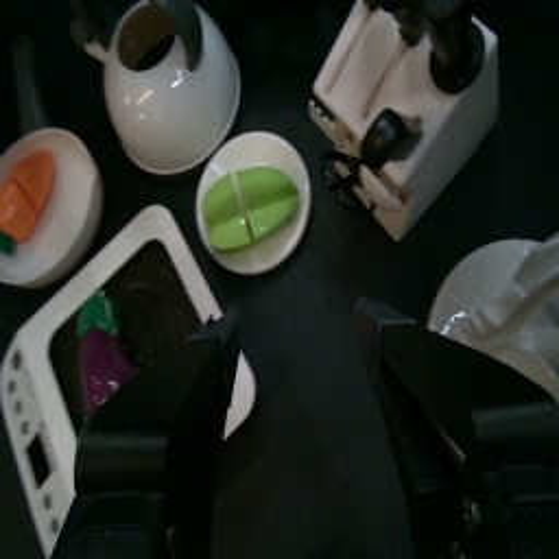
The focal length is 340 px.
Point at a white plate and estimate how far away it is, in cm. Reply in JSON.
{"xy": [254, 149], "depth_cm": 30.1}
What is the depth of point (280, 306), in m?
0.271
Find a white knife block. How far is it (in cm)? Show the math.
Position in the image: (367, 70)
Edges: (329, 58), (472, 154)
Size in the image = sqrt((472 - 329)^2 + (154 - 58)^2) = 172 px
True size: about 12.2 cm
Distance = focal length * true size / size in the image = 340 * 12.2 / 172 = 24.1 cm
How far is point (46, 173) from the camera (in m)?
0.314
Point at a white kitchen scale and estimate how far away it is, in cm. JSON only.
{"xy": [149, 267], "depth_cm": 28.5}
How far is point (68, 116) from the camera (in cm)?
35.8
